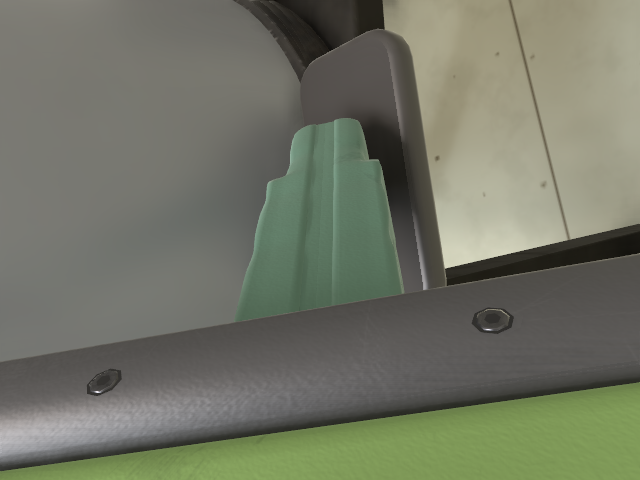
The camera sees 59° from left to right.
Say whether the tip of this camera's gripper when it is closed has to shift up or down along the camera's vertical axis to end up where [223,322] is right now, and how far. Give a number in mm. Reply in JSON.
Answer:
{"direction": "down", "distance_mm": 55}

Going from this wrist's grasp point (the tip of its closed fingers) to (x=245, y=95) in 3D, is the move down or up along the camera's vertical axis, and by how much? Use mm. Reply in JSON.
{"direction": "up", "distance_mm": 26}

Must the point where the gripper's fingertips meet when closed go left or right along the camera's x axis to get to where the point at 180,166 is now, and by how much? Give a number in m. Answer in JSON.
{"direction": "left", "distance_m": 0.050}

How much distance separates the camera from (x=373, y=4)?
0.247 metres

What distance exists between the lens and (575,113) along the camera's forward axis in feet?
2.043

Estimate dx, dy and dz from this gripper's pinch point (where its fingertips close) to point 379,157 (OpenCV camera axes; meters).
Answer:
(0.015, 0.000, 0.000)

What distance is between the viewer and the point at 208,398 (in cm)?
6.8

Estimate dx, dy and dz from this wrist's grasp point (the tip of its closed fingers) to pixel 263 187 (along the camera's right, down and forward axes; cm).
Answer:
(-2.5, 0.8, 1.9)

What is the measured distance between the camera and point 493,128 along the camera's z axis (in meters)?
0.702

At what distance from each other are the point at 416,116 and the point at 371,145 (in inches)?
0.69

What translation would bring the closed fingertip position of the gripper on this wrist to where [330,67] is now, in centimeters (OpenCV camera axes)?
(-0.1, -3.3, 1.3)

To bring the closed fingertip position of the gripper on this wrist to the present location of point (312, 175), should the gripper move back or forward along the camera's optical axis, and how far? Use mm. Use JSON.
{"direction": "back", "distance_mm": 39}

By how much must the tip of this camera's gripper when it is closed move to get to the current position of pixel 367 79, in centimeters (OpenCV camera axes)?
(1.1, -2.5, 0.0)

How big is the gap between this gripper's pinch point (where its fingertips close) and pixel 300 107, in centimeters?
4.9

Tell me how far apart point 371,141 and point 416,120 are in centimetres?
1.7

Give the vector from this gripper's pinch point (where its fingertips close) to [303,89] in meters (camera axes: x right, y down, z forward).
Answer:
(-0.011, -0.028, 0.025)

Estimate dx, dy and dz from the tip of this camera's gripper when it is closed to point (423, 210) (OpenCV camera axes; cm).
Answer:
(2.7, 1.8, -0.8)

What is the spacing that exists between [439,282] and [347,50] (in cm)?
8.2

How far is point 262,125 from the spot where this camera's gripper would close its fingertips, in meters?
0.039

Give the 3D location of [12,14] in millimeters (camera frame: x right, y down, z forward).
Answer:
(-94, -69, 174)
